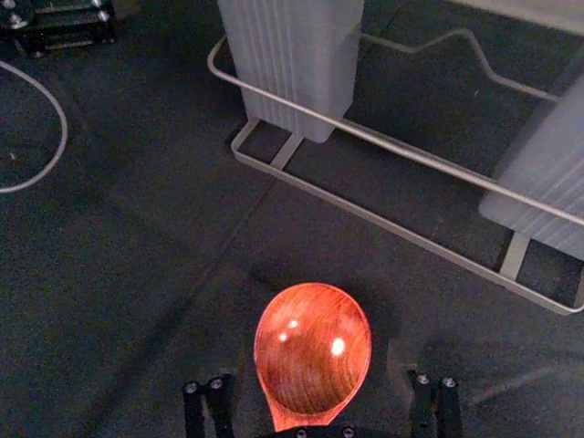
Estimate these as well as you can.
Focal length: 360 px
Q: I need to know: is pixel column 403, row 297 nearer the camera than pixel column 318, row 391 is?
A: No.
Q: Has pixel column 91, row 172 got more than 0.1 meters of space between it and the camera?
A: Yes.
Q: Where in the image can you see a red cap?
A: Not in frame.
Q: Please give distance of the spoon bowl @ column 315, row 343 from pixel column 427, row 369. (in m) Number only.
A: 0.067
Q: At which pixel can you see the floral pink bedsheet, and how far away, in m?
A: Not visible.
